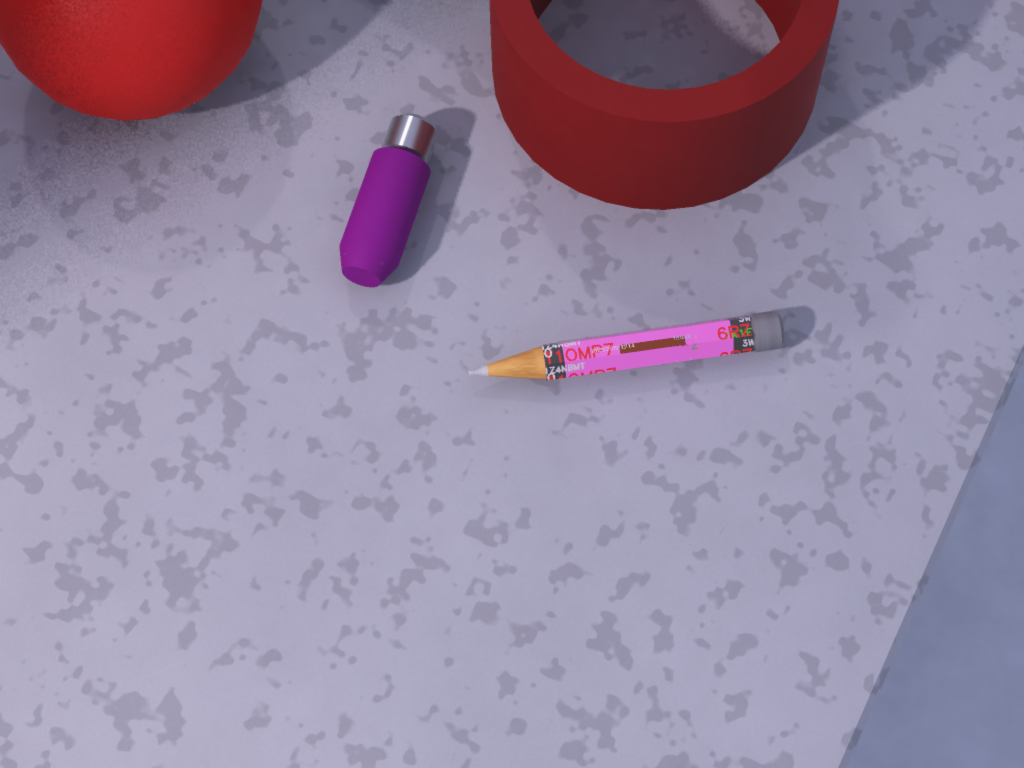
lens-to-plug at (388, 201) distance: 540 mm
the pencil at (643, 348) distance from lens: 529 mm
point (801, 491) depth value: 523 mm
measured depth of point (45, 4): 516 mm
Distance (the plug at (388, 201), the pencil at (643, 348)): 81 mm
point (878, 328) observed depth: 542 mm
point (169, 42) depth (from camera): 522 mm
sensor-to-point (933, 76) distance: 574 mm
